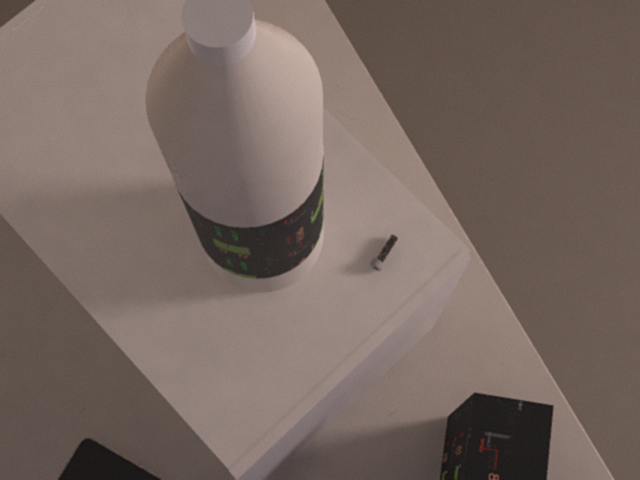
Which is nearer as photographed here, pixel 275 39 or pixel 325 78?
pixel 275 39

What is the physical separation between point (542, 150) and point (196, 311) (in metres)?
1.316

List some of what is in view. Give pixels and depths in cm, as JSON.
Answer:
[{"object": "bolt", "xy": [383, 253], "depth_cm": 68.7}]

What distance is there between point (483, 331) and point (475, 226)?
91.6cm

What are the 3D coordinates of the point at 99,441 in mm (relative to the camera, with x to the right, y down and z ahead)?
(-205, 187, 893)

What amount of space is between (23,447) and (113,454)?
0.087m

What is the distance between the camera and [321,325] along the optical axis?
26.73 inches

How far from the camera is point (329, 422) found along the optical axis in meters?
0.868

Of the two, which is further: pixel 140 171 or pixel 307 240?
pixel 140 171

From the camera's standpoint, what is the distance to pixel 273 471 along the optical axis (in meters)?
0.817

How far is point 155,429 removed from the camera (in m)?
0.903

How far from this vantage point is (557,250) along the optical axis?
1.812 m

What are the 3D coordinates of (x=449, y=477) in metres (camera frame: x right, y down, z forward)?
(0.110, 0.202, 0.816)

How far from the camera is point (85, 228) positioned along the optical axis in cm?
70.0

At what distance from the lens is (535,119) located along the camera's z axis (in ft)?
6.197

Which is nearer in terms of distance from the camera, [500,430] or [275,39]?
[275,39]

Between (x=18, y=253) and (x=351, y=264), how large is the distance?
414 millimetres

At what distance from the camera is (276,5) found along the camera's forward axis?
103.1cm
